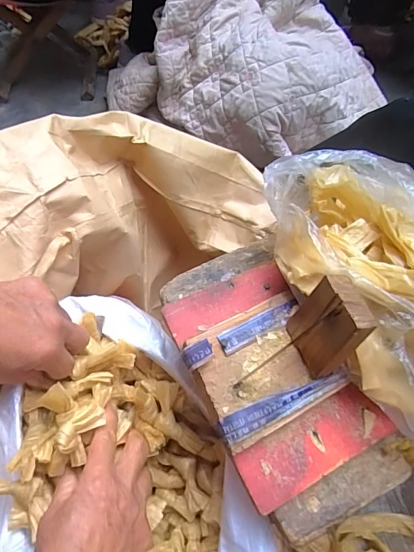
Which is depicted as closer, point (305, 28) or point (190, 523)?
point (190, 523)

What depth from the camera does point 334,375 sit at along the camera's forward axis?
12.35 inches

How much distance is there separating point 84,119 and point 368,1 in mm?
1245

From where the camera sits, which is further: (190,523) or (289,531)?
(190,523)

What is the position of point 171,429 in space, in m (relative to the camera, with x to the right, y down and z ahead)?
(-0.034, 0.144, 0.388)

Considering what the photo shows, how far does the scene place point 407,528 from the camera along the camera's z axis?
2.100 feet

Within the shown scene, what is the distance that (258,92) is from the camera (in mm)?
848

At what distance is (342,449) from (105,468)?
186mm

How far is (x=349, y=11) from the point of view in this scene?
133.5 centimetres

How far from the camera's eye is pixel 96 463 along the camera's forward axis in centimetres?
32.9

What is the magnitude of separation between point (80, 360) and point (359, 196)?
297 millimetres

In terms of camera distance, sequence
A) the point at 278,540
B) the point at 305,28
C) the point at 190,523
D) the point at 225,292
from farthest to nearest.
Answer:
the point at 305,28 → the point at 278,540 → the point at 190,523 → the point at 225,292

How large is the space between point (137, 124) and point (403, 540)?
0.73 metres

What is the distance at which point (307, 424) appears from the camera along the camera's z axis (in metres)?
0.31

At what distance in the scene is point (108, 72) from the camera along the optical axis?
3.917 ft

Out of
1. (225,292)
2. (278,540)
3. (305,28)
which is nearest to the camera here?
(225,292)

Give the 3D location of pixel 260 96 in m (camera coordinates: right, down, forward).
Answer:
(0.121, -0.406, 0.849)

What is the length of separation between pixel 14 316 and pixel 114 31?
1210 millimetres

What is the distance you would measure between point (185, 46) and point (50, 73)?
1.467 feet

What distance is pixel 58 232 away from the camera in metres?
0.40

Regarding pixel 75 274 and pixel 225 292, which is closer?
pixel 225 292

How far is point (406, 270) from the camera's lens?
29.5 centimetres

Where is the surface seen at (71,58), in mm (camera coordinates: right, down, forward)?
(-425, -683, 1153)
